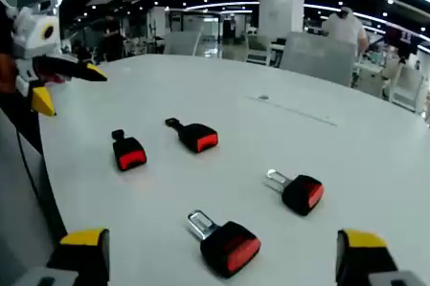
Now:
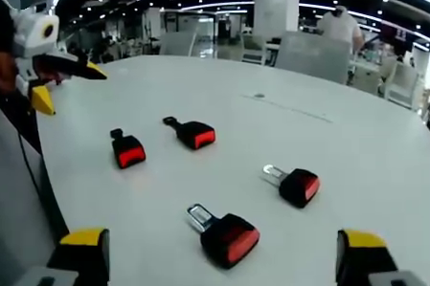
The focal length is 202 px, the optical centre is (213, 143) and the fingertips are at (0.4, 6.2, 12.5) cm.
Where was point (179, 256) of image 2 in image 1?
[179, 263]
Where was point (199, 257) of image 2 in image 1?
[199, 265]
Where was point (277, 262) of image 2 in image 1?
[278, 271]
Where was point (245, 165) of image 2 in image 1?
[248, 169]
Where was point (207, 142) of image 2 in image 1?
[209, 145]
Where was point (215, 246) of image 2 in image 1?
[215, 255]
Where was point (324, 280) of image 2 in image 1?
[324, 284]
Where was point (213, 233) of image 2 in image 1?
[213, 242]
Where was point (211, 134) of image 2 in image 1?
[213, 137]
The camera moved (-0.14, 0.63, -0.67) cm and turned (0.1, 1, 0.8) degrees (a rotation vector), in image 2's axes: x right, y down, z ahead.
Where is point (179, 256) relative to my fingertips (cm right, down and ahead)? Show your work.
Same point in image 1: (179, 263)
Lens distortion: too large to triangulate
Depth by eye ≈ 18.7 cm
Right of the camera ≈ -3.6 cm
Down from the camera ≈ 11.9 cm
Offset = (right, down, depth) − fingertips = (-3.6, 11.9, 18.7) − (0.4, 6.2, 12.5) = (-4.0, 5.7, 6.2) cm
Would closing now pinch that exact spot? no
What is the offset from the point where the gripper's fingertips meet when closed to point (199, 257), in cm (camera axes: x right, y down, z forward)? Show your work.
Same point in image 1: (199, 265)
Lens distortion: too large to triangulate
Depth by eye ≈ 18.7 cm
Right of the camera ≈ -1.5 cm
Down from the camera ≈ 11.9 cm
Offset = (right, down, depth) − fingertips = (-1.5, 11.9, 18.7) − (0.4, 6.2, 12.5) = (-1.9, 5.7, 6.2) cm
Would closing now pinch that exact spot? no
